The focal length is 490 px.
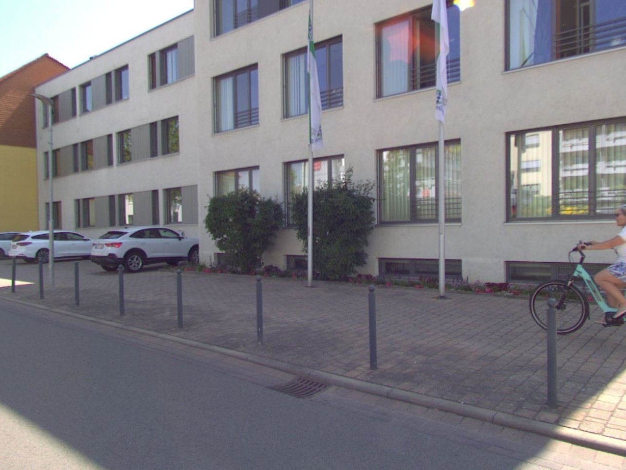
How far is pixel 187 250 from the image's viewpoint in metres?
18.5

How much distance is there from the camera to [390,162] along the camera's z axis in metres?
13.2

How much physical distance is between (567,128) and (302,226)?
20.7 feet

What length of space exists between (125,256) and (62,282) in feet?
7.92

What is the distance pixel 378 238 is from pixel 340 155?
2.64m

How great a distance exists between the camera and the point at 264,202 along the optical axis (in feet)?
50.6

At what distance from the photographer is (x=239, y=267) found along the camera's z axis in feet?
47.8

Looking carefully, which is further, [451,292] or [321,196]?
[321,196]

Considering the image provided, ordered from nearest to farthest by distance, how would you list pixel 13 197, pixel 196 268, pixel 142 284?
pixel 142 284
pixel 196 268
pixel 13 197

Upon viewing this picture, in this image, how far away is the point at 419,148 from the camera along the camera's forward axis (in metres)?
12.5

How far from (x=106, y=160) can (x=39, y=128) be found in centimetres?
914

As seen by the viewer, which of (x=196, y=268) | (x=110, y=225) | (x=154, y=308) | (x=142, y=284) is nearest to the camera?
(x=154, y=308)

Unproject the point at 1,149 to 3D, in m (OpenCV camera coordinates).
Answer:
(-20.08, -5.36, 31.24)

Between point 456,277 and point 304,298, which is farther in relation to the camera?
point 456,277

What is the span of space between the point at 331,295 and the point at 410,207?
3656 mm

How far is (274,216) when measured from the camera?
1446 cm

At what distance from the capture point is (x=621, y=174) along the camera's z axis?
32.5 ft

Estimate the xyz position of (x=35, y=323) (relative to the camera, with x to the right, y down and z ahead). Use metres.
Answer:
(-4.81, 1.50, 8.40)

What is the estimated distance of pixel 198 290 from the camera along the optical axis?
12.0m

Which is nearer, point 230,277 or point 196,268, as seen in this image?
point 230,277

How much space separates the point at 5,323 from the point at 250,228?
7.12 metres

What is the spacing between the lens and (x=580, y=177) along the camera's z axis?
10412 mm

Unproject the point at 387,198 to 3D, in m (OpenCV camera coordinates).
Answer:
(2.04, -0.98, 13.45)
